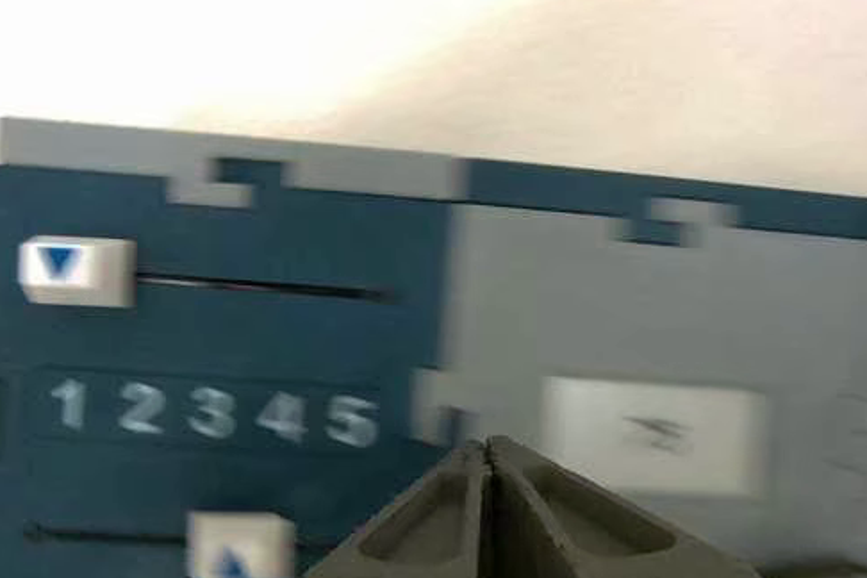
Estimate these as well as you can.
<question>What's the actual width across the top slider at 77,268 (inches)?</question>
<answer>0.6in.</answer>
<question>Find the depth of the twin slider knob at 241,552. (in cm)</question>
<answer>15.6cm.</answer>
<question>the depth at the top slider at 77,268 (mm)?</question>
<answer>153mm.</answer>
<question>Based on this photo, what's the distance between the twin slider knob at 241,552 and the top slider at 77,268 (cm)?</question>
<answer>6.5cm.</answer>
